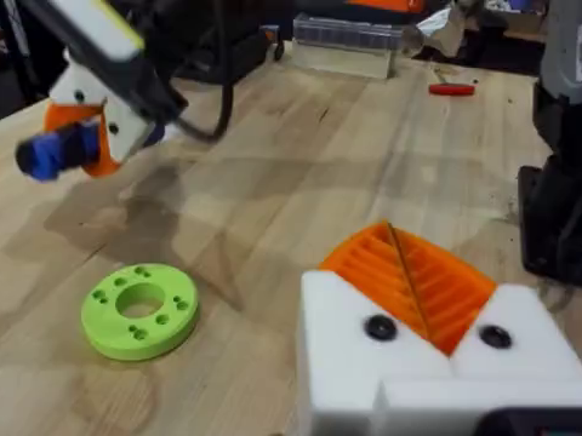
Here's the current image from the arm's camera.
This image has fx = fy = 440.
Is the disc located at x=140, y=311 nearer to the camera than point x=250, y=110, or the other way round?
The disc located at x=140, y=311.
